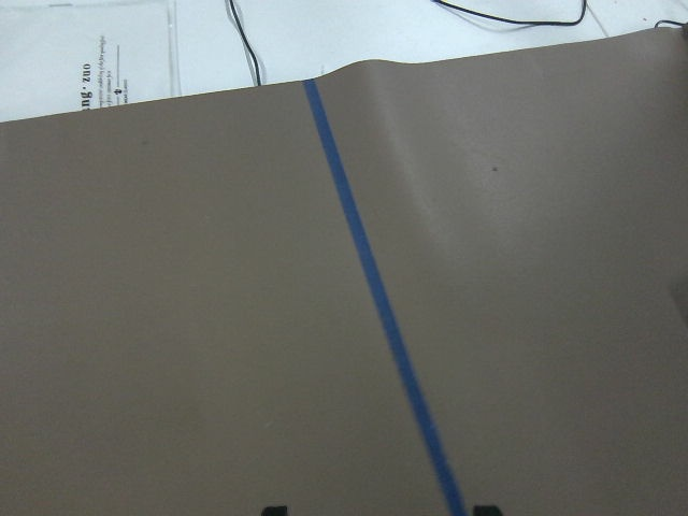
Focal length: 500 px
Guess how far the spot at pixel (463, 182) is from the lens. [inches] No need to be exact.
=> around 15 in
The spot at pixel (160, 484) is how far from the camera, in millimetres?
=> around 278 mm
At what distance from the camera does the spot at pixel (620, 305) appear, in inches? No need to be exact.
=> around 14 in
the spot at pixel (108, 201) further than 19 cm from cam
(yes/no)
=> yes
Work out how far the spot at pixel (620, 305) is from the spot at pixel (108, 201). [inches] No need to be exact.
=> around 14 in
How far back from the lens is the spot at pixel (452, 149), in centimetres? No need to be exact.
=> around 39 cm
